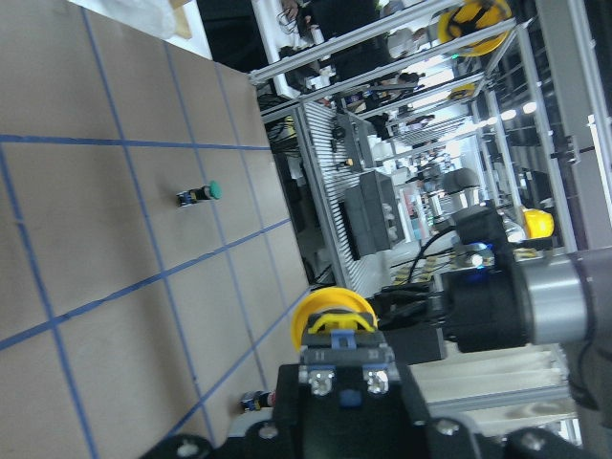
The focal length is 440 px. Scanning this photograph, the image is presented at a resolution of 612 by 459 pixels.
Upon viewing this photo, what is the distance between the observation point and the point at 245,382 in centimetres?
87.9

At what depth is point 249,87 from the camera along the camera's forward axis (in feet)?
4.24

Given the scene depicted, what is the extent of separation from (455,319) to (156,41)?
82.4cm

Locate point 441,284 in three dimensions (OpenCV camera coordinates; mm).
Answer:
(119, 48, 397)

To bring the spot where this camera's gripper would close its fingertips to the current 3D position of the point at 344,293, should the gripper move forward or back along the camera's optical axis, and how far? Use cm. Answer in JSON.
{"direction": "forward", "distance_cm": 3.3}

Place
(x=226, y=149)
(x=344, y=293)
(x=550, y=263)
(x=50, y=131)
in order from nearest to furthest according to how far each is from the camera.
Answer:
(x=344, y=293) < (x=550, y=263) < (x=50, y=131) < (x=226, y=149)

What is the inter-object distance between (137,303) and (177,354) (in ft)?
0.38

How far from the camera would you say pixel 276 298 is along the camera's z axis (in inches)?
43.38

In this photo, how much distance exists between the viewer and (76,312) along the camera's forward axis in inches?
22.29

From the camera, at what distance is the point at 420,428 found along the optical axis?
0.11 metres

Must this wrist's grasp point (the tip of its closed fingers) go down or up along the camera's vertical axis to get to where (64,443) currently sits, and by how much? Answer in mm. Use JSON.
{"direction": "down", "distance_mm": 186}

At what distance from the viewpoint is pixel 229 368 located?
0.84m

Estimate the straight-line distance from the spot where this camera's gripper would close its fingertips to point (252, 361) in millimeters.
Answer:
805

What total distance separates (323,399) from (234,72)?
4.011ft

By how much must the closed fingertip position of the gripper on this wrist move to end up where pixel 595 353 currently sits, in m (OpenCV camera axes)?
(0.227, 0.045, 0.209)

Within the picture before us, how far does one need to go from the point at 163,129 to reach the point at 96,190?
9.58 inches

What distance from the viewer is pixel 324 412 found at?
4.71 inches

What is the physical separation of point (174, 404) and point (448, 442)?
0.67 m

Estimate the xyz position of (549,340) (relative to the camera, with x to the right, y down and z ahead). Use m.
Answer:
(0.202, 0.092, 0.371)

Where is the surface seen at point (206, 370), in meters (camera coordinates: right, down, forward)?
(-0.180, 0.244, 0.778)

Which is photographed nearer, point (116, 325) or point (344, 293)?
point (344, 293)

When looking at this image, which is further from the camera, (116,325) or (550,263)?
(116,325)

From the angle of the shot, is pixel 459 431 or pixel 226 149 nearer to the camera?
pixel 459 431

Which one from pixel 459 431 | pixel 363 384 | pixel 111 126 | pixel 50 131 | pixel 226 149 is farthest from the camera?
pixel 226 149

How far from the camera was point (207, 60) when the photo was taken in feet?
3.57

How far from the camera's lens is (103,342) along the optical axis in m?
0.59

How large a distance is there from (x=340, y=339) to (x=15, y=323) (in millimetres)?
481
